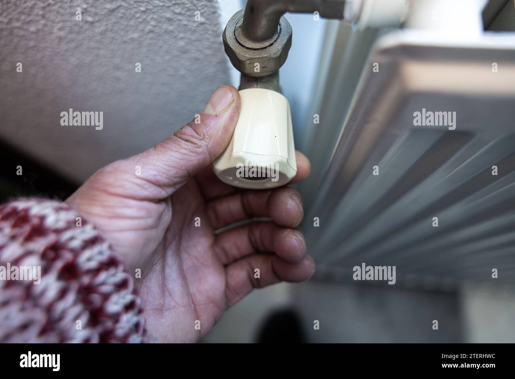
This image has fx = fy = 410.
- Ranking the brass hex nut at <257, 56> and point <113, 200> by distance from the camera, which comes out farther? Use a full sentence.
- Comparing the brass hex nut at <257, 56> with point <113, 200>, the object at greater depth is point <113, 200>.
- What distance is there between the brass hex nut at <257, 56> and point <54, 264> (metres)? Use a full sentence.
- The direct distance between the brass hex nut at <257, 56> and point <54, 264> works out to 0.129 metres.
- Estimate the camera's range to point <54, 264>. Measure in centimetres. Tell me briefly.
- The z-distance from the camera to point <54, 264> is 17.6 centimetres.
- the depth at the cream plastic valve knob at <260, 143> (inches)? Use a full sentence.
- The cream plastic valve knob at <260, 143> appears at a camera distance of 7.4 inches.
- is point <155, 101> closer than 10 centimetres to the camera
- No
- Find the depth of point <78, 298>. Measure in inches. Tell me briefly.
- Looking through the camera, point <78, 298> is about 7.0 inches away.
